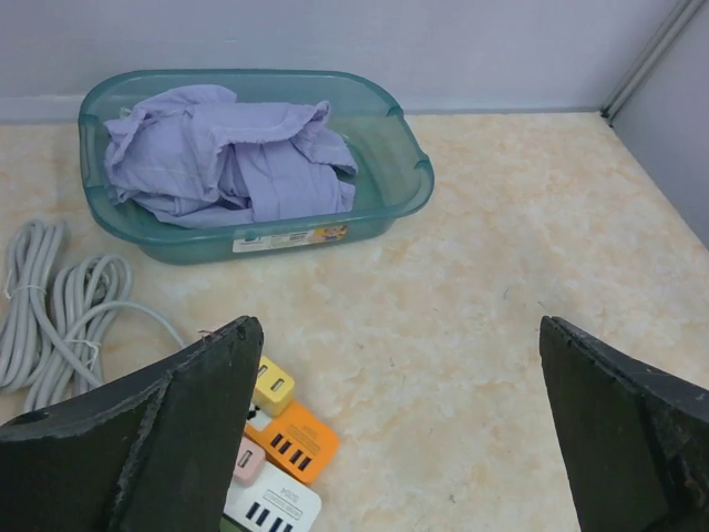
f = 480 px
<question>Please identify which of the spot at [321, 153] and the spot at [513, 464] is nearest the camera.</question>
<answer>the spot at [513, 464]</answer>
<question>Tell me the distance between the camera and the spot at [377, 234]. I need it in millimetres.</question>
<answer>598 mm</answer>
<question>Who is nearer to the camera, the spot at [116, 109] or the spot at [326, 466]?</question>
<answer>the spot at [326, 466]</answer>
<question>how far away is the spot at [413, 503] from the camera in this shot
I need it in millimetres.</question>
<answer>437 mm</answer>
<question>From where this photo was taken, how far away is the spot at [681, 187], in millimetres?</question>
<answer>832 mm</answer>
